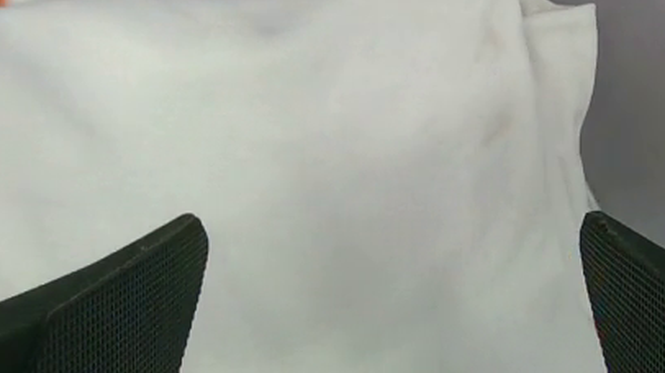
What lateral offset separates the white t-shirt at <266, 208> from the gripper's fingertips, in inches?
1.9 left
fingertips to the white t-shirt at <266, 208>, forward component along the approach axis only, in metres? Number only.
0.053
